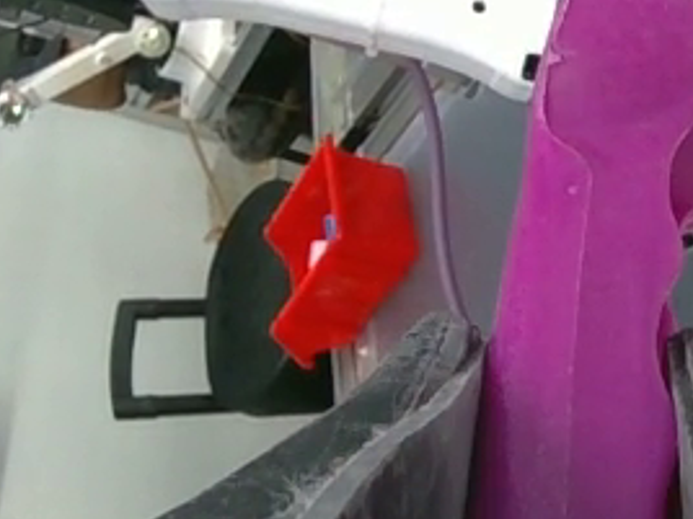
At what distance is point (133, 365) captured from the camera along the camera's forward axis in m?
1.614

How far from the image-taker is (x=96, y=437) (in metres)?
2.610

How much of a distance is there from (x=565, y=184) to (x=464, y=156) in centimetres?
79.0

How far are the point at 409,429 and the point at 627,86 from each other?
0.080 metres

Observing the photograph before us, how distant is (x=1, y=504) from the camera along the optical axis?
2465 millimetres

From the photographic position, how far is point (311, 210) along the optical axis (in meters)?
1.039

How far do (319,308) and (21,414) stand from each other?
1.728 m

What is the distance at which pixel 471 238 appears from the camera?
2.917 feet

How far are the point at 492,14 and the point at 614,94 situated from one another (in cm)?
39.2

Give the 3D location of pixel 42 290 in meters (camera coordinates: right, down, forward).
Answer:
(-0.672, 0.065, 2.789)

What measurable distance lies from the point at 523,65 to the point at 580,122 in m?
0.391

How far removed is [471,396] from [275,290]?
1260 mm

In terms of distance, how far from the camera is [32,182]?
116.31 inches

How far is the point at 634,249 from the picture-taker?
13.8cm

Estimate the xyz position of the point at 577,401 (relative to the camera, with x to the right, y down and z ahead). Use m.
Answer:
(0.026, 0.016, 0.123)

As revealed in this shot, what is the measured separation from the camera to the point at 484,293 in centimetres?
84.8

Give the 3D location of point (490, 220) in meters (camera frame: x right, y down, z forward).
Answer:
(0.114, -0.030, 0.865)

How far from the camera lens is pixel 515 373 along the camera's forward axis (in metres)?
0.129
